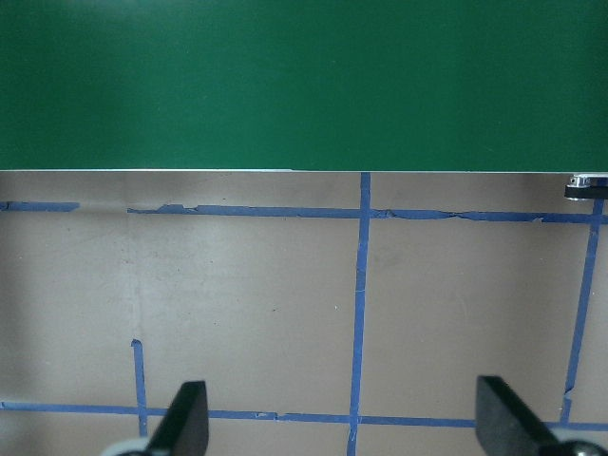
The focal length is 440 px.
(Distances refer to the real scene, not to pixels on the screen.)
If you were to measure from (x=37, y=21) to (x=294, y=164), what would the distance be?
24.1 cm

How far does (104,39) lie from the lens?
362mm

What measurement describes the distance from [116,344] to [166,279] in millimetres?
99

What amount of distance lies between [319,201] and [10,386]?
1.376ft

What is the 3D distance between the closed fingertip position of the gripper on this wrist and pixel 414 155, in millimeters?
255

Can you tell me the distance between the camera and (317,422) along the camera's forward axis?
0.51 metres

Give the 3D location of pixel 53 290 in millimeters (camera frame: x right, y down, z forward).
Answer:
(-278, 68, 485)

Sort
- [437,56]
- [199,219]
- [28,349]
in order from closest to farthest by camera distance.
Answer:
[437,56], [199,219], [28,349]

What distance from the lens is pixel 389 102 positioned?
365 mm

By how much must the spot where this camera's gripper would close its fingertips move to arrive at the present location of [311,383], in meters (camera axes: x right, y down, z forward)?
(-0.006, 0.118, 0.338)

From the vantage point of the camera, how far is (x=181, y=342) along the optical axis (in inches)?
19.41

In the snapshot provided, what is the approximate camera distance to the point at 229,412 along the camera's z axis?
0.51m

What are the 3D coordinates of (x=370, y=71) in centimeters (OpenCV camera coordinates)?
(5.3, -12.8, 36.2)

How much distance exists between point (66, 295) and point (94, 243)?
0.07m

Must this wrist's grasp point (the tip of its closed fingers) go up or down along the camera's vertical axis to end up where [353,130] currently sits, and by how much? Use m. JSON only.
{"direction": "up", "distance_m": 0.139}

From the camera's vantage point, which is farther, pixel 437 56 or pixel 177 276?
pixel 177 276

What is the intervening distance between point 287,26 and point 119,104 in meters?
0.15

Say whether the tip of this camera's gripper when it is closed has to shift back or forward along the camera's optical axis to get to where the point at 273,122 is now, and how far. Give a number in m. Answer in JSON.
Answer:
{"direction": "forward", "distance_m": 0.211}

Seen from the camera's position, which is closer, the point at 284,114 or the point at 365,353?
the point at 284,114

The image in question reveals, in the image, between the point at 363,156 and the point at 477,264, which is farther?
the point at 477,264

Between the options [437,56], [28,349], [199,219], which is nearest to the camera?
[437,56]

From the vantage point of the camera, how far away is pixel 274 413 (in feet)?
1.67

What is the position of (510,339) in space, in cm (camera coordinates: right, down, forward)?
(22.3, 12.1, 48.0)

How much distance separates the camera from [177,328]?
0.49 meters

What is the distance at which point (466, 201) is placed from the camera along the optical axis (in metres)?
0.45

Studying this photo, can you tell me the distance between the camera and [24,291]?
48.7 centimetres

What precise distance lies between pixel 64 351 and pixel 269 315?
23.9cm
